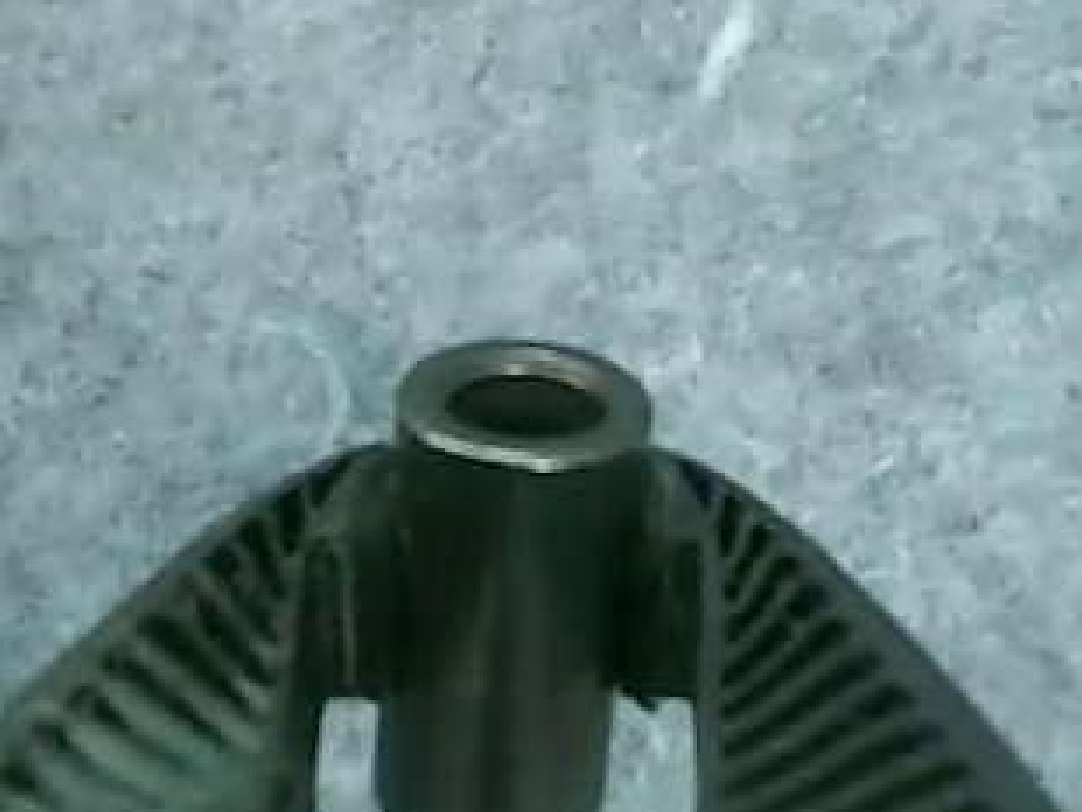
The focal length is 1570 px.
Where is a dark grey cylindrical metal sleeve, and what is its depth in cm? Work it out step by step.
Location: (523, 463)
Edges: (398, 594), (622, 610)
Size in the image = sqrt((622 - 398)**2 + (610 - 594)**2) = 225 px
Real size ~ 1.6 cm
Distance from the camera = focal length * real size / size in the image = 1570 * 1.6 / 225 = 11.2 cm
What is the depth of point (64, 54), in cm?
18.2
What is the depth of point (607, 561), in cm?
11.2
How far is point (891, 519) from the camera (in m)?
0.148
